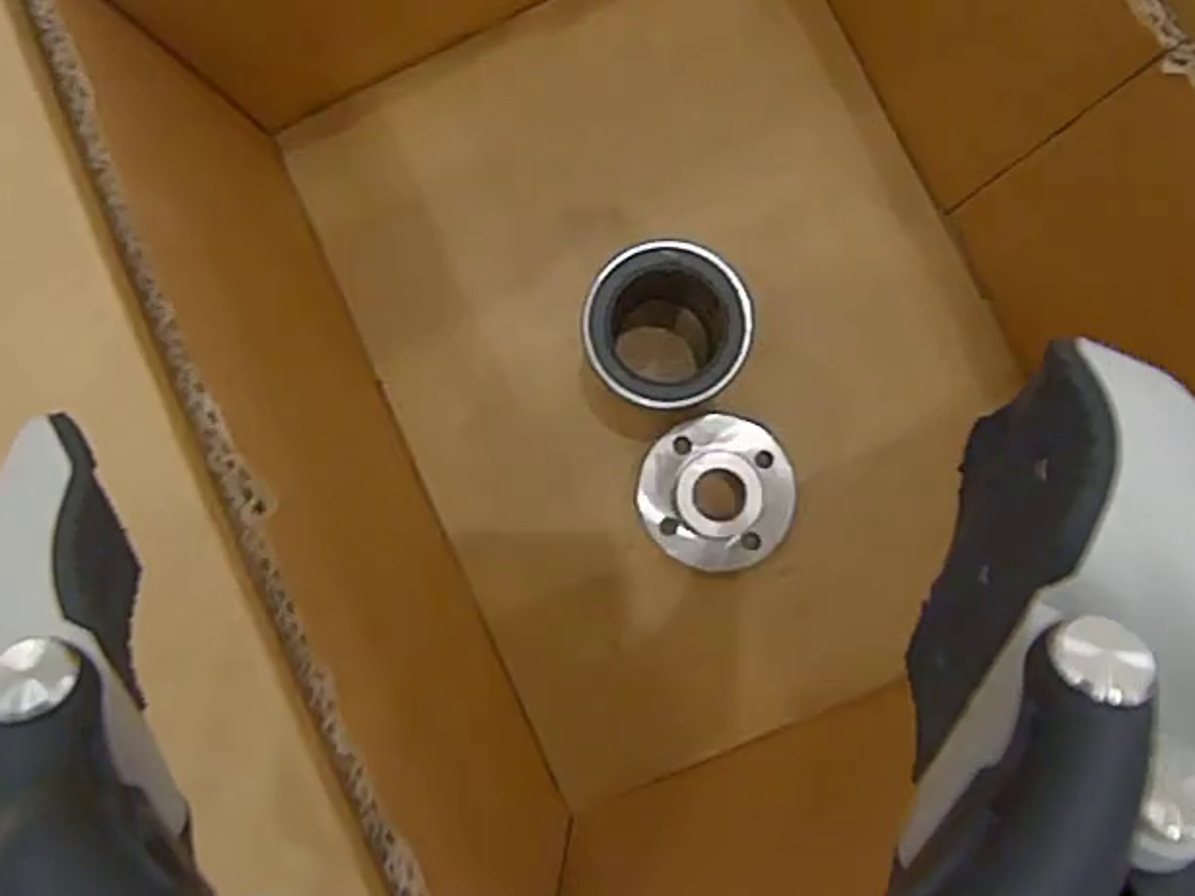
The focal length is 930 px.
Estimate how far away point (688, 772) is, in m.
0.333
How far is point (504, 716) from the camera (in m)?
0.316
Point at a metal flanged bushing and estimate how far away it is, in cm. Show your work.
Pixel: (716, 490)
Endpoints: (677, 427), (758, 562)
Apparent size = sqrt((758 - 677)^2 + (562 - 427)^2) = 157 px
Real size: about 5.7 cm
Distance = focal length * real size / apparent size = 930 * 5.7 / 157 = 33.8 cm
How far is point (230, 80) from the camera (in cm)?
31.5
